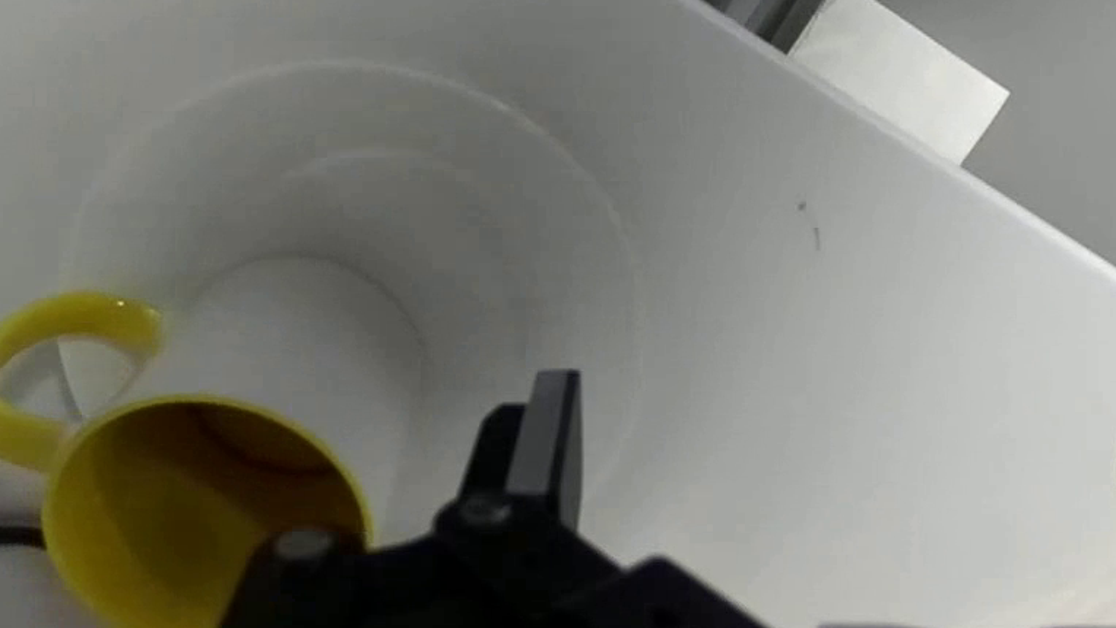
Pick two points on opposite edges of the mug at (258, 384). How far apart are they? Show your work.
Actual size ≈ 11.8 cm
Edge pixels: (42, 526), (390, 299)
Size in pixels = √((390 − 42)² + (526 − 299)²) = 415 px
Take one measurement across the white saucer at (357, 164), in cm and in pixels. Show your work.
Actual size ≈ 18.2 cm
Edge pixels: (178, 109), (617, 456)
Size in pixels = √((617 − 178)² + (456 − 109)²) = 560 px
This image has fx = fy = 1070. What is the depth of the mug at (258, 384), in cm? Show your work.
Depth = focal length × actual size / size in pixels = 1070 × 11.8 / 415 = 30.4 cm
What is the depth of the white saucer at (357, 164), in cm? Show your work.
Depth = focal length × actual size / size in pixels = 1070 × 18.2 / 560 = 34.8 cm
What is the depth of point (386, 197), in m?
0.34
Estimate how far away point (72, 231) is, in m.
0.33
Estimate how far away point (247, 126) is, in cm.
32.3
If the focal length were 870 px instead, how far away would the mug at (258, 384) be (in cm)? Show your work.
Depth = focal length × actual size / size in pixels = 870 × 11.8 / 415 = 24.7 cm
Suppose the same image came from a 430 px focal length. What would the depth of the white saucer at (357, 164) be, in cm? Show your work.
Depth = focal length × actual size / size in pixels = 430 × 18.2 / 560 = 14.0 cm
